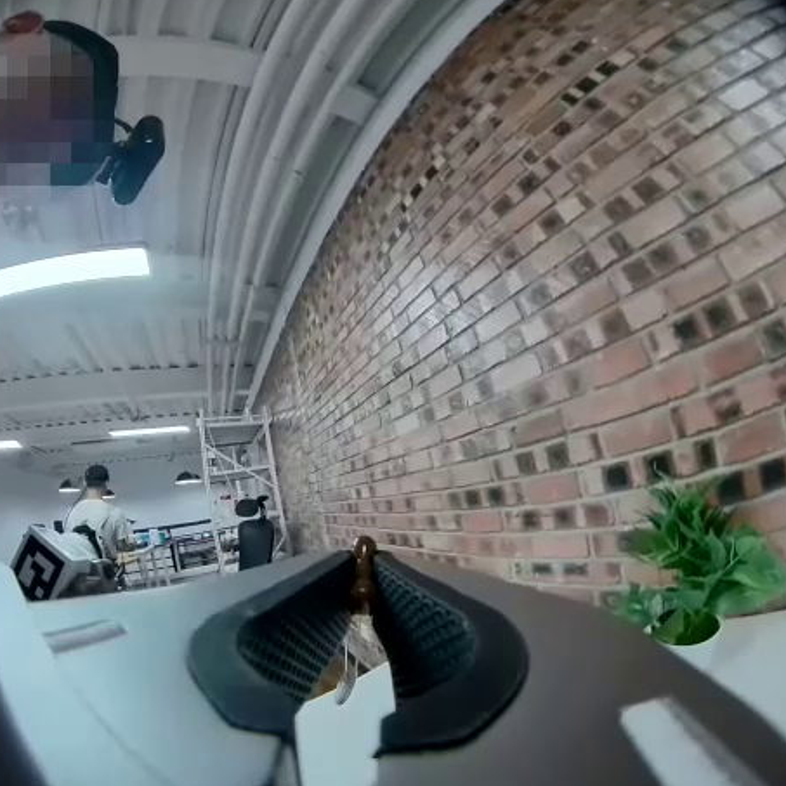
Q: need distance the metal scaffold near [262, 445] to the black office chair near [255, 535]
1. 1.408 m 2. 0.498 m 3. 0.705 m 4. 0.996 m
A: 4
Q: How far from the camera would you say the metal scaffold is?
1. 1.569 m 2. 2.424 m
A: 2
